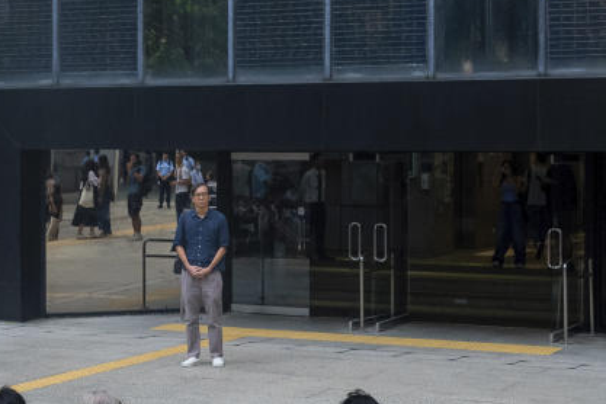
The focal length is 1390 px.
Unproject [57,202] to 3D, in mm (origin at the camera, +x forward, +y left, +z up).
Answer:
(17468, 3108, -7)

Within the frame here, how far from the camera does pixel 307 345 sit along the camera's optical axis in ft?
50.4

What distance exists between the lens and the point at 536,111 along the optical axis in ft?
48.2

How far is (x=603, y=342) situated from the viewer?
15928 millimetres

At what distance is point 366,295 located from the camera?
57.5 feet

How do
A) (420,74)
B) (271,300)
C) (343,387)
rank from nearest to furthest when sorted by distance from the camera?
(343,387) → (420,74) → (271,300)

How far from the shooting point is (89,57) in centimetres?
1679

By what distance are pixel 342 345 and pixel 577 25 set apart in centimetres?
422

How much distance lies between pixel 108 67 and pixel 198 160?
2056 mm

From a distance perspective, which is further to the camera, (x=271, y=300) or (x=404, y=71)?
(x=271, y=300)

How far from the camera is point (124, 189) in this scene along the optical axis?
1783 cm

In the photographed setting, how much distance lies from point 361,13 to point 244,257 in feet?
13.6

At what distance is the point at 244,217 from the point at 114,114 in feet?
8.03

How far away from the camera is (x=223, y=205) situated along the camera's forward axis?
18.2 meters

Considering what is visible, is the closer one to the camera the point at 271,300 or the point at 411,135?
the point at 411,135

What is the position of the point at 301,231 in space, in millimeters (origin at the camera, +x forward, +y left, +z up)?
(17761, 22, -380)

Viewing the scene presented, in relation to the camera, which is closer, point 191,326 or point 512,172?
point 191,326

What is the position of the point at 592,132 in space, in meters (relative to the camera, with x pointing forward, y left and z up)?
(14.47, -2.94, 0.70)

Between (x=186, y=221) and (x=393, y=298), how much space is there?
4.64 metres

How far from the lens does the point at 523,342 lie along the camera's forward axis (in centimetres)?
1578

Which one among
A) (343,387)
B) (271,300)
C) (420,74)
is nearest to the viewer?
(343,387)

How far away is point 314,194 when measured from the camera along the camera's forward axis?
58.0 ft

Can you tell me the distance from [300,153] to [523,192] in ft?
9.28
